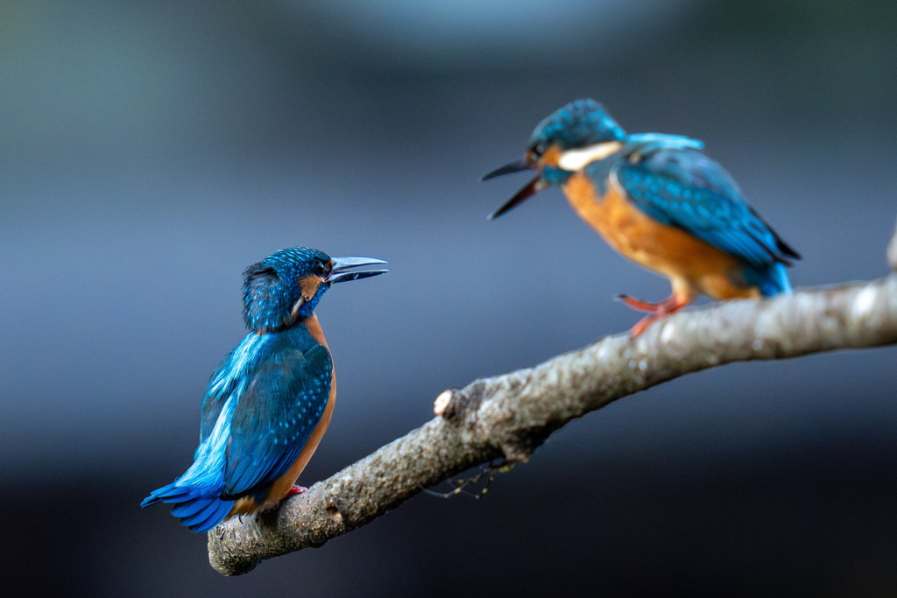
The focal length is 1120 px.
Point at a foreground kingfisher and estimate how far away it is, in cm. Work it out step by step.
Location: (655, 207)
Opposite edges: (533, 132), (789, 291)
Size in the image = sqrt((789 - 533)**2 + (291 - 132)**2) = 301 px
True size ~ 11.4 cm
Distance from the camera = focal length * true size / size in the image = 1120 * 11.4 / 301 = 42.4 cm
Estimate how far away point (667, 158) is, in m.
0.423
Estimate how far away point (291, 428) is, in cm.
57.8
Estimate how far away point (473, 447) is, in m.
0.481
